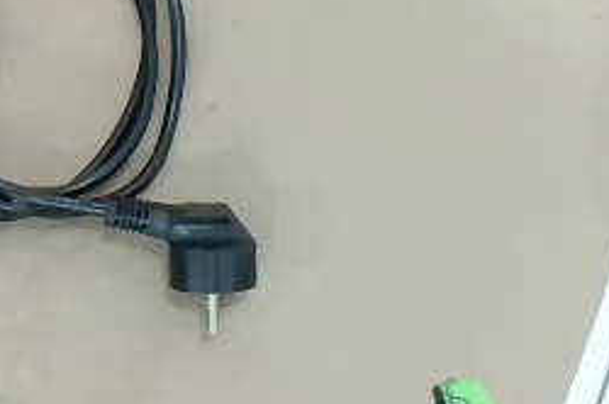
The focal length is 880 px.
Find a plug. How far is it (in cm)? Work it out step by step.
Position in the image: (210, 264)
Edges: (169, 264), (229, 208)
Apparent size = √((229 - 169)² + (264 - 208)²) = 82 px
Physical size ≈ 3.5 cm
Depth = focal length × physical size / apparent size = 880 × 3.5 / 82 = 37.6 cm
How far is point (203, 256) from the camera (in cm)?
35.6
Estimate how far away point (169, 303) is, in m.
0.385
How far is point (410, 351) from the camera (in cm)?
37.9
